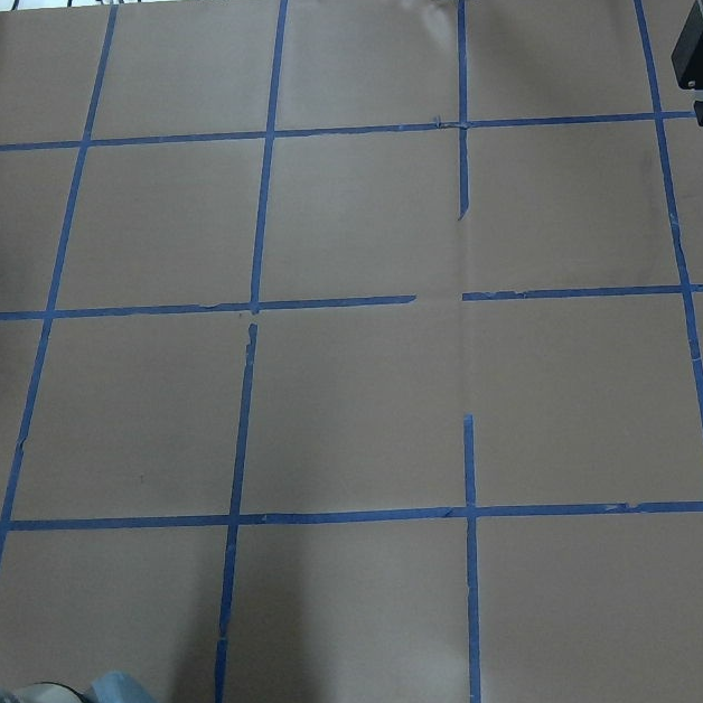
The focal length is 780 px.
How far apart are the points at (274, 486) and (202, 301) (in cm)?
23.9
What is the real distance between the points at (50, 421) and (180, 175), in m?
0.333
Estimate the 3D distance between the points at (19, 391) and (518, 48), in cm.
73.5
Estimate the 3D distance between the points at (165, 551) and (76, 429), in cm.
17.2
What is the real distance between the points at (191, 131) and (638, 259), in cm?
58.0
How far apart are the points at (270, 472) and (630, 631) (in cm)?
38.9
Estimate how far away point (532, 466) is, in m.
0.801
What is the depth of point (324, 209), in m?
0.942
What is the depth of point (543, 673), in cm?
71.9
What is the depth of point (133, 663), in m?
0.743
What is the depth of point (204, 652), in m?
0.745
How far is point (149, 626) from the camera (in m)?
0.758
